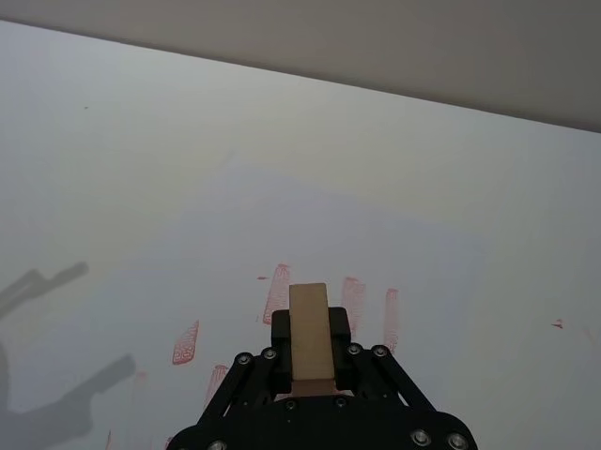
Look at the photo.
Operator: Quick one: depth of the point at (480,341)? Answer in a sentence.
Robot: The point at (480,341) sits 0.21 meters from the camera.
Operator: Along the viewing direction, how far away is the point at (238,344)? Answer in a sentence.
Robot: Relative to the camera, the point at (238,344) sits at a depth of 0.21 meters.
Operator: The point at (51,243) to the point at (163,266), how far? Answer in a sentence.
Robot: The vector from the point at (51,243) to the point at (163,266) has a length of 0.09 meters.
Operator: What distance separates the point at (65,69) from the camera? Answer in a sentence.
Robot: The depth of the point at (65,69) is 0.43 meters.
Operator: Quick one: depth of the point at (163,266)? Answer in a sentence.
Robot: The estimated depth of the point at (163,266) from the camera is 0.25 meters.
